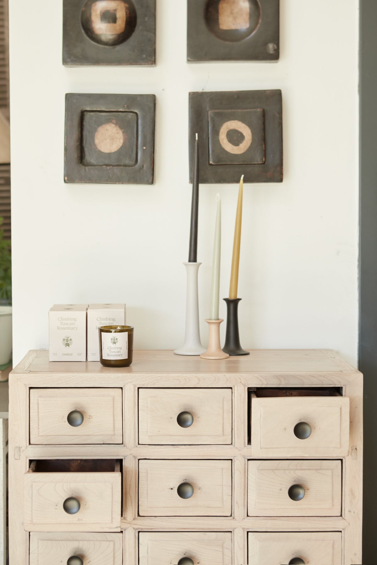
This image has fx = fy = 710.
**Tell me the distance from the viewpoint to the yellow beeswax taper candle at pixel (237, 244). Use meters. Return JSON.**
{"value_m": 1.29}

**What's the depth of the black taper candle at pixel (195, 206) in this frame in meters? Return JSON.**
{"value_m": 1.29}

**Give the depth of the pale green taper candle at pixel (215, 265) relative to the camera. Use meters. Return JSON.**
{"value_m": 1.29}

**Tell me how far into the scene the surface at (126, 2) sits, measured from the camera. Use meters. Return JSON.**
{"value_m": 1.36}

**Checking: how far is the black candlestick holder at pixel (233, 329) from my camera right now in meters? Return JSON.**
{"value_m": 1.32}

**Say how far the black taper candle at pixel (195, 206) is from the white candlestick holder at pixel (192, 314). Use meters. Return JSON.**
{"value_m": 0.20}

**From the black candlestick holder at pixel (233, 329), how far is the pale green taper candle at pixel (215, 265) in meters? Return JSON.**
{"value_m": 0.13}

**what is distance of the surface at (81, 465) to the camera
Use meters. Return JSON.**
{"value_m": 1.23}

